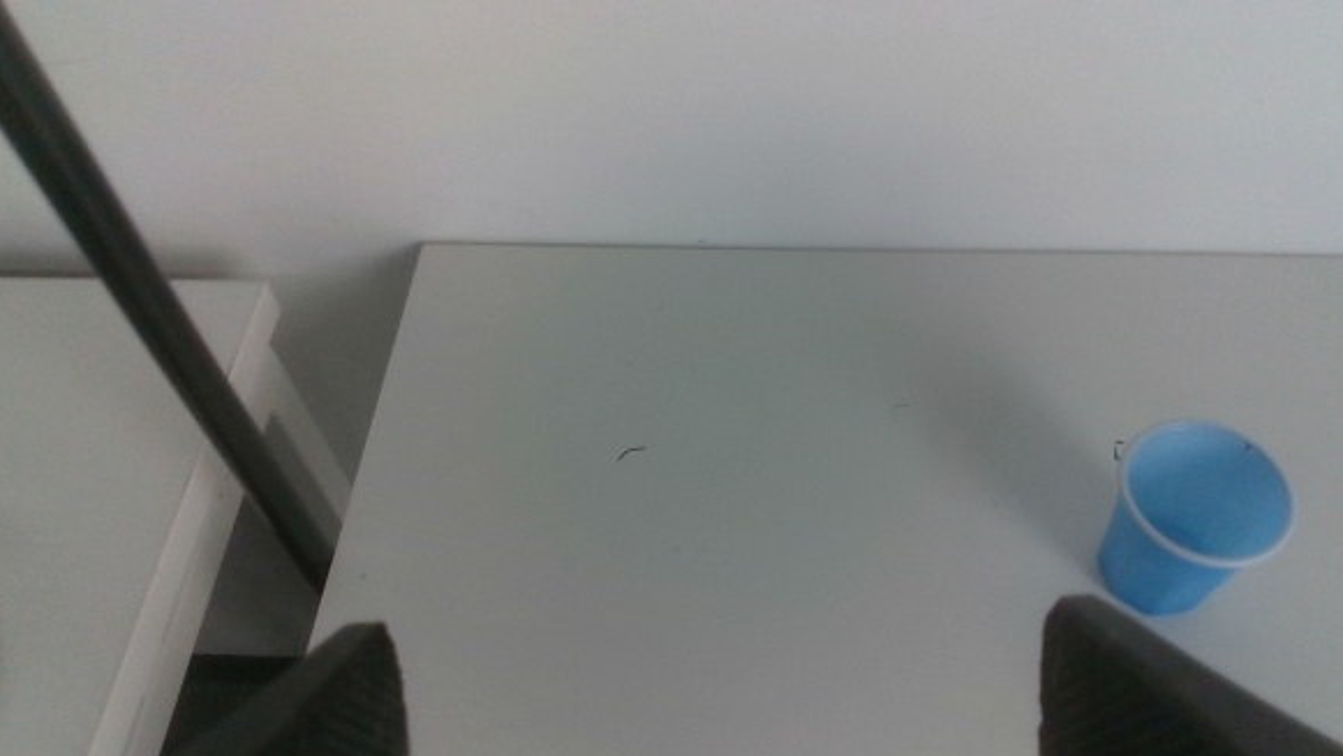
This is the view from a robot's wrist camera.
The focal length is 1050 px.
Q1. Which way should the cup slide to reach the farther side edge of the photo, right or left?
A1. left

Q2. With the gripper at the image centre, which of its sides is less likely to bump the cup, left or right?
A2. left

